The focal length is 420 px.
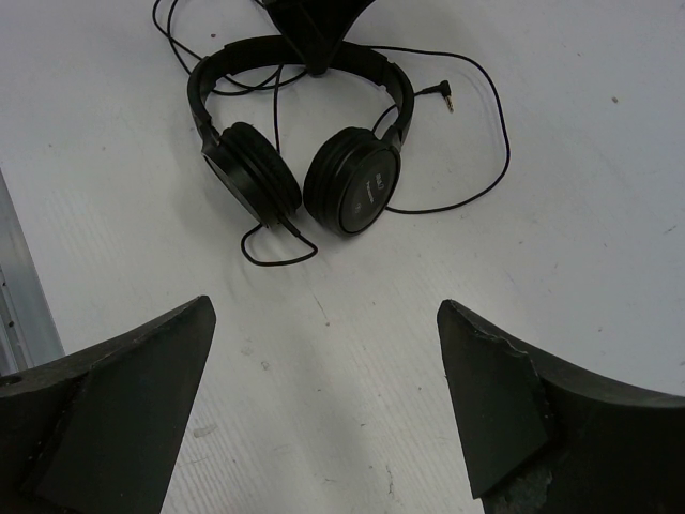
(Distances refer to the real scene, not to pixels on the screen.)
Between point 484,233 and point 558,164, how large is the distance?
9.7cm

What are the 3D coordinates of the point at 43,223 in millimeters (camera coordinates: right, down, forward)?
(-207, -28, 287)

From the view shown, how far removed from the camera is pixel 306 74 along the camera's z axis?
351mm

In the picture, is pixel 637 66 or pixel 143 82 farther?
pixel 637 66

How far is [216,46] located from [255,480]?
1.097ft

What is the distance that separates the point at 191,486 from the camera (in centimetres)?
24.0

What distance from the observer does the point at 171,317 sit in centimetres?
12.1

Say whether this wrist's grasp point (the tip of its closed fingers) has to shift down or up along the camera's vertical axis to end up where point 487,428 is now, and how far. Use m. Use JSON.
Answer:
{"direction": "down", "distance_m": 0.024}

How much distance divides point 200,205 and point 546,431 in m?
0.28

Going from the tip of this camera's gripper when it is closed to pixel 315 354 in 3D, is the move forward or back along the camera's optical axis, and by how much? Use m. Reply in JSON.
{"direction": "forward", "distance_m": 0.123}

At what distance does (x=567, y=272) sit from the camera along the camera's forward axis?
0.31 meters

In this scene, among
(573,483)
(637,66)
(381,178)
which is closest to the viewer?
(573,483)

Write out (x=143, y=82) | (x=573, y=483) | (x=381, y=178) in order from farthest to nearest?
(x=143, y=82) → (x=381, y=178) → (x=573, y=483)

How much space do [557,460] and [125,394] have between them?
0.09 metres

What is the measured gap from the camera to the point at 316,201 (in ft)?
0.86

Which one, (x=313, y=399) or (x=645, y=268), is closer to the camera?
(x=313, y=399)

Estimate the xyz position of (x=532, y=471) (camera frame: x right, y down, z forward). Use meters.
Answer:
(0.036, 0.039, 0.078)

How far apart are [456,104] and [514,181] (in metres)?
0.08

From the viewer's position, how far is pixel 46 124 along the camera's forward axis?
0.31 meters

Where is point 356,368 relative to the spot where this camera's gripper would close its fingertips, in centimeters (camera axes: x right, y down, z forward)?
(1.5, 5.2, 12.2)

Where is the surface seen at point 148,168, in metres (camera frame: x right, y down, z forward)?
(-0.144, -0.070, 0.308)

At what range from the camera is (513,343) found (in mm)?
103

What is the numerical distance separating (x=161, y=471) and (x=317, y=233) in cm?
21.0

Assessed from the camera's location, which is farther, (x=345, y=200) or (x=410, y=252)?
(x=410, y=252)

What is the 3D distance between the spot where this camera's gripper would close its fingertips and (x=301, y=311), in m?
0.14

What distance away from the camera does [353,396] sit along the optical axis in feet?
0.87

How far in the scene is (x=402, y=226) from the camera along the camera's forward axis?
0.31m
